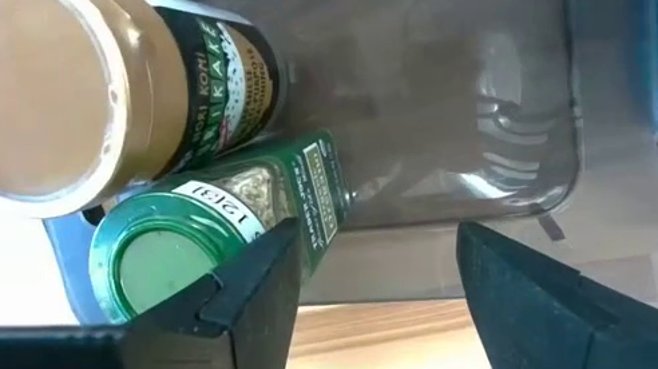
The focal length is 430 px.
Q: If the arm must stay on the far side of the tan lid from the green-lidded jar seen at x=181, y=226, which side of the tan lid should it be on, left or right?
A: left
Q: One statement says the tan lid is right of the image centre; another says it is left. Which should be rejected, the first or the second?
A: the first
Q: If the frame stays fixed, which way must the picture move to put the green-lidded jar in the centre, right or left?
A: right
